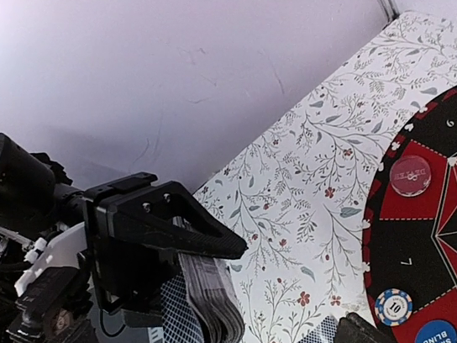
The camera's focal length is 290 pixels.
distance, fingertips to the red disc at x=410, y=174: 353 mm.
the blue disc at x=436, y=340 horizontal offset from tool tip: Right 233 mm.
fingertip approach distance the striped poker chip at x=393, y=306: 111 mm.
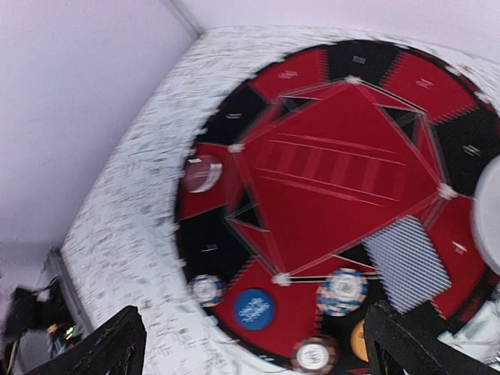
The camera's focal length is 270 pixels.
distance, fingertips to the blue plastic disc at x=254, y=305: 207 mm.
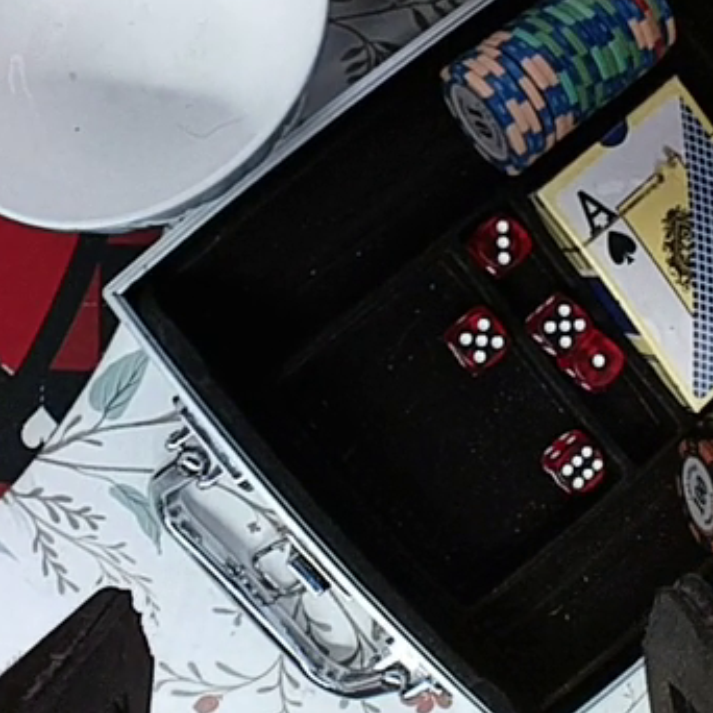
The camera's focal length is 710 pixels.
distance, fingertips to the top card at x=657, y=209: 161 mm.
